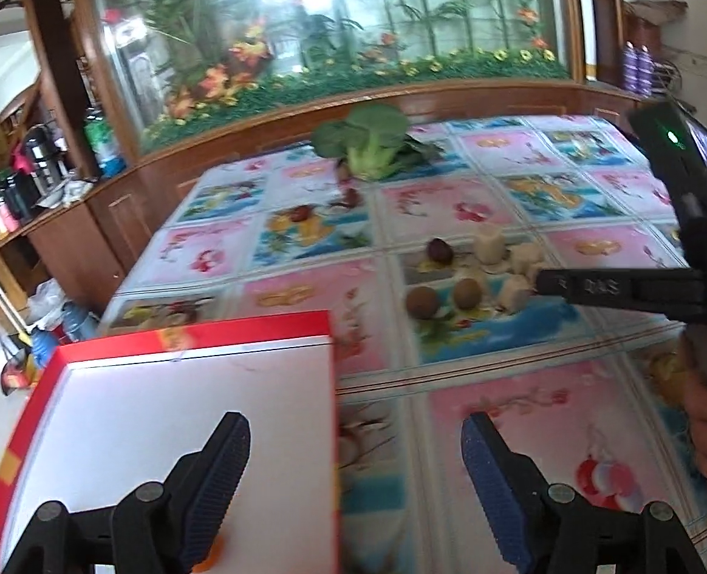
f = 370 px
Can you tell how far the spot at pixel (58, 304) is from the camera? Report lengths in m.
1.355 m or so.
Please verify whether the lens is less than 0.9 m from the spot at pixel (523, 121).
yes
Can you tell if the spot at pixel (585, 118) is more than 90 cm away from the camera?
no
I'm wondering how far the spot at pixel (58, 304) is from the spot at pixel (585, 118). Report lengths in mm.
Close to 2022 mm.
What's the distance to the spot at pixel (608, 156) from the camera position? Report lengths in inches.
Depth: 18.4 in.
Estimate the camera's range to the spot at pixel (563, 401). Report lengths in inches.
That's 7.4 in.
